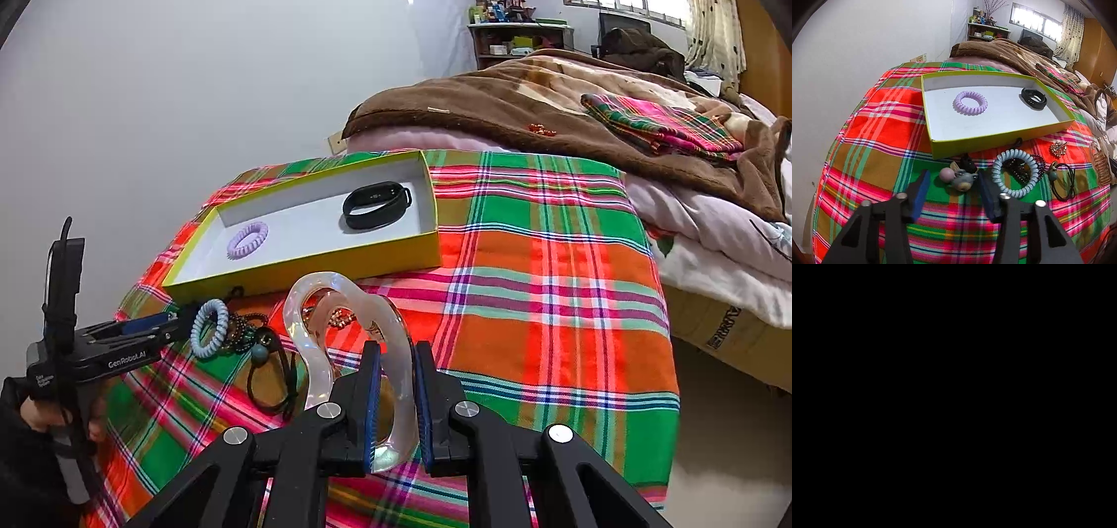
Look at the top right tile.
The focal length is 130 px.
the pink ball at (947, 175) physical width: 1.5 centimeters
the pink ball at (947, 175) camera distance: 11.2 centimeters
